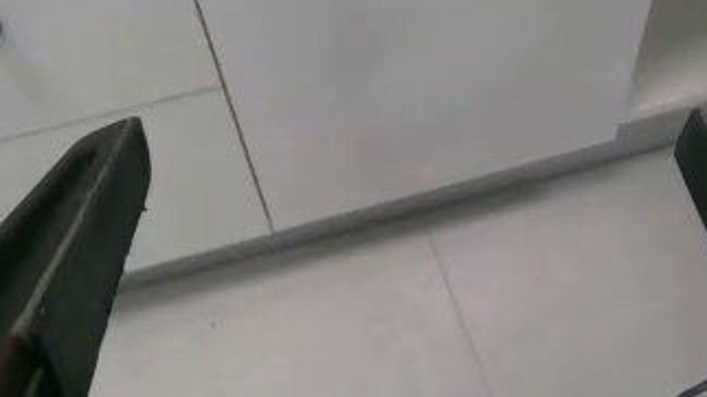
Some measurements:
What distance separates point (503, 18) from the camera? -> 23.8 inches
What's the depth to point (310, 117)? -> 24.9 inches
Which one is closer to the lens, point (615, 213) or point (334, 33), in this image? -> point (334, 33)
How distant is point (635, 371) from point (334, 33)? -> 18.3 inches
